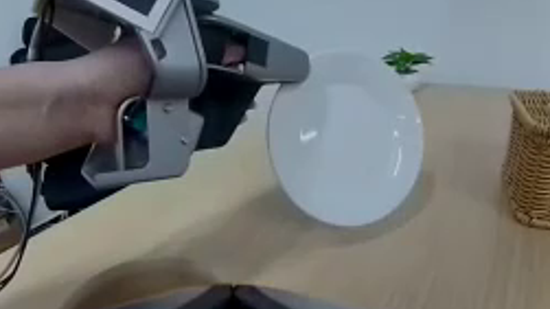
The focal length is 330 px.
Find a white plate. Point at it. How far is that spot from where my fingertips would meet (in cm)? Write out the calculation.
Where the fingertips would meet: pixel (215, 282), depth ≈ 10.7 cm
White plate: pixel (349, 130), depth ≈ 28.0 cm
Forward = object depth − fingertip depth = 28.0 − 10.7 = 17.3 cm
Right of the fingertips ≈ 10.6 cm
Down from the fingertips ≈ -5.0 cm
Total distance = √(forward² + right² + down²) = √(17.3² + 10.6² + (-5.0)²) = 20.9 cm
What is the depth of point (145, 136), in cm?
19.2
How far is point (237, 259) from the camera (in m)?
0.288
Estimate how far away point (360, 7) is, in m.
0.798
